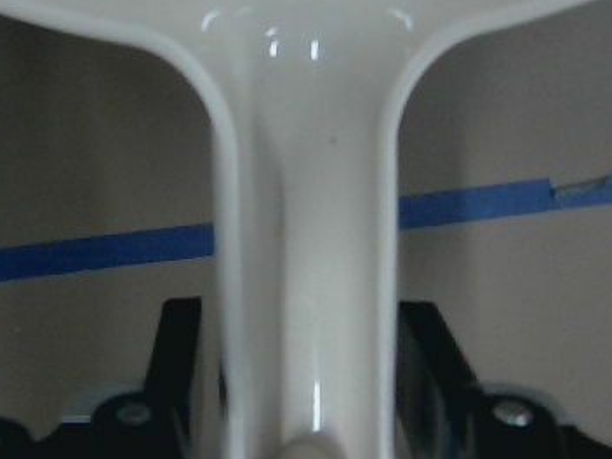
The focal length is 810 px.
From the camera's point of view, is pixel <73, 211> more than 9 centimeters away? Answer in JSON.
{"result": true}
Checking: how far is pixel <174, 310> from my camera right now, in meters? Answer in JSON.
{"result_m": 0.150}
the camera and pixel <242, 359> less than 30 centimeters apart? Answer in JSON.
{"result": true}
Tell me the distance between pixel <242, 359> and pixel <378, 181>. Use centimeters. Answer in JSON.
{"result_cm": 4.1}
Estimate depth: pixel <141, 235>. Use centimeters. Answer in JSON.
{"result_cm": 21.3}
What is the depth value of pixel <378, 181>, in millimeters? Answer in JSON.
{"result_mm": 140}
